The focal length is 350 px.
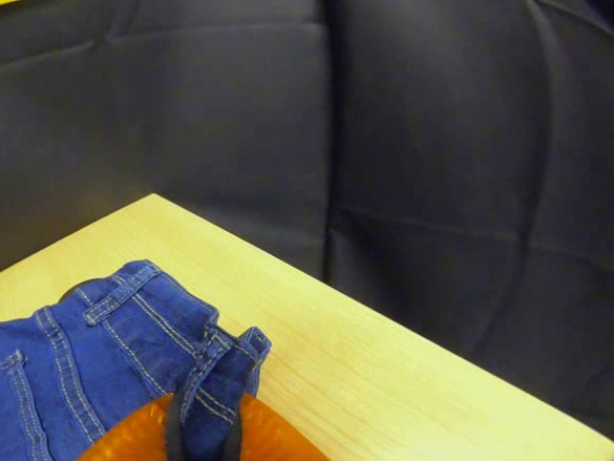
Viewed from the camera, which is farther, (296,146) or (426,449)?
(296,146)

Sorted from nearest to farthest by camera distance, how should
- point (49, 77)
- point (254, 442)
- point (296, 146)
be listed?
point (254, 442) → point (49, 77) → point (296, 146)

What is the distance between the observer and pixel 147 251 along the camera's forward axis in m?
0.277

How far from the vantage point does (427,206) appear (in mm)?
413

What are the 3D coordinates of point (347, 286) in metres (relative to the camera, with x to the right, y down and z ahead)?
(0.065, 0.093, 0.508)

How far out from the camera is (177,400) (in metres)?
0.111

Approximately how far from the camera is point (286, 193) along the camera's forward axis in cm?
46.1

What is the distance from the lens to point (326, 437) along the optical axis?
0.446ft

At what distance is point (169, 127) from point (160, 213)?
110 mm

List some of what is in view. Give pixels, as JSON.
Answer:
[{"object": "waist", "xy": [213, 375]}]

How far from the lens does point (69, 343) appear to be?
14.4cm

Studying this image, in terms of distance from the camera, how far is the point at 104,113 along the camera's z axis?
26.5cm

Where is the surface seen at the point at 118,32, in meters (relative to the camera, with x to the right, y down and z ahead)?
(-0.149, -0.217, 0.224)

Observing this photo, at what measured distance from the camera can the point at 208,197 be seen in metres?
0.411

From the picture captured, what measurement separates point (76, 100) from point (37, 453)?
314 mm

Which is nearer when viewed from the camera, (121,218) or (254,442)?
(254,442)

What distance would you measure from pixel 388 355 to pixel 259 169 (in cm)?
31.3

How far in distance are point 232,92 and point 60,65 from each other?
18.7 cm
